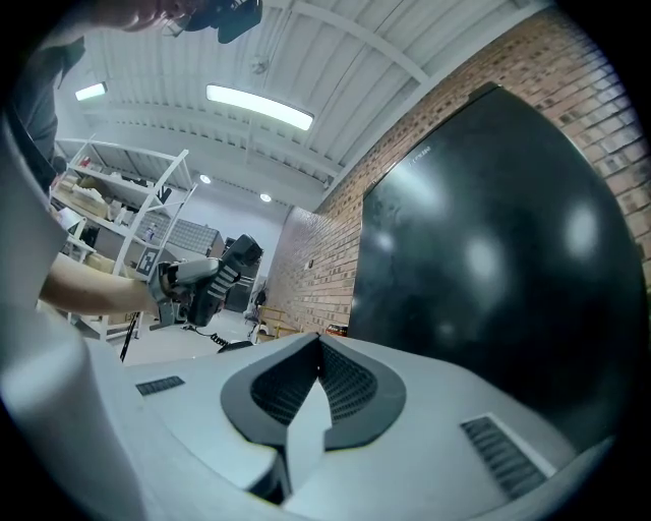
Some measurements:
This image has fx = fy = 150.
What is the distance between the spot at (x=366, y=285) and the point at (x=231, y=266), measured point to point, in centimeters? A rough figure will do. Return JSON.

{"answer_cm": 25}

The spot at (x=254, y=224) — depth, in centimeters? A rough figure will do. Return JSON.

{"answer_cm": 527}

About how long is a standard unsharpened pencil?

A standard unsharpened pencil is about 19 centimetres long.

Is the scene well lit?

Yes, it is brightly lit indoors, with glowing ceiling lights.

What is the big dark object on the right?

A large black screen

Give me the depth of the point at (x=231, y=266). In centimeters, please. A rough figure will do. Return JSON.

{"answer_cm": 24}

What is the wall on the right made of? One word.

Brick

